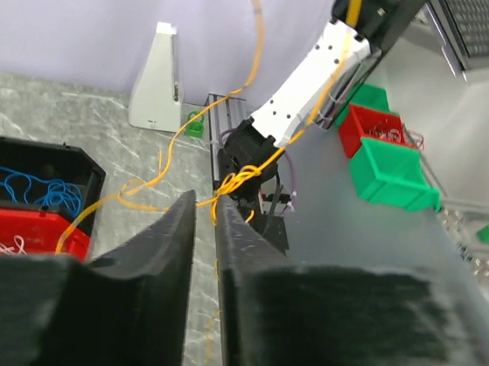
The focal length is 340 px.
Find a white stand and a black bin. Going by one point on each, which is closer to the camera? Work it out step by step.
White stand: pixel (155, 103), depth ≈ 65.3 cm
Black bin: pixel (64, 162), depth ≈ 52.0 cm
Depths: 52.0 < 65.3
Closer to the camera: black bin
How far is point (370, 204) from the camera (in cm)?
70.7
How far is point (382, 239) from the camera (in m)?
0.650
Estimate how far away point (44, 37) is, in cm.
69.5
